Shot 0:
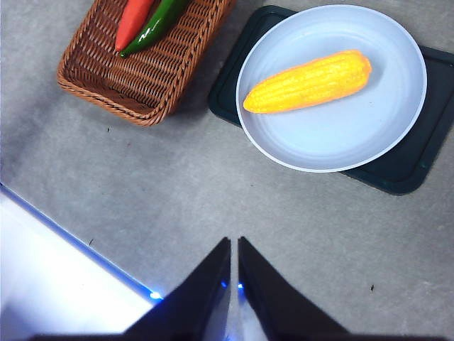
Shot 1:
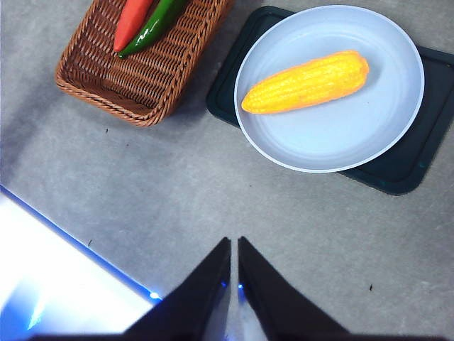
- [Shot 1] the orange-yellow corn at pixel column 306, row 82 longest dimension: 0.14 m.
